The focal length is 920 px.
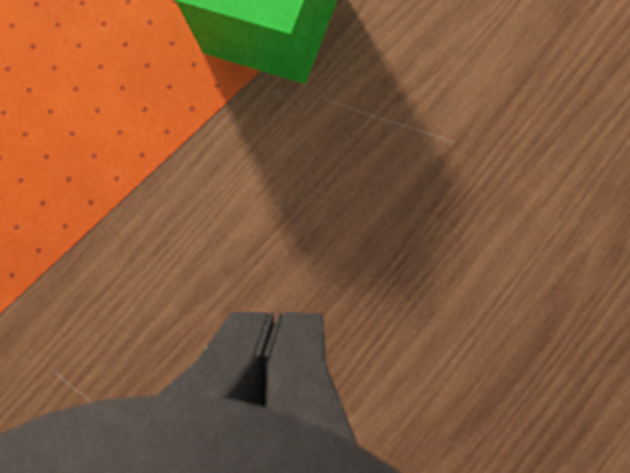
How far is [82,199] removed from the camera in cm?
25.9

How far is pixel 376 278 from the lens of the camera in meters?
0.245

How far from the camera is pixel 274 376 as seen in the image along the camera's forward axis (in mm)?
141

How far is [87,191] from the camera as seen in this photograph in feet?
0.852

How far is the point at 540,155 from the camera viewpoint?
0.248 metres

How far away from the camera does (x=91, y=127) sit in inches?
10.40

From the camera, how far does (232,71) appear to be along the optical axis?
264 millimetres
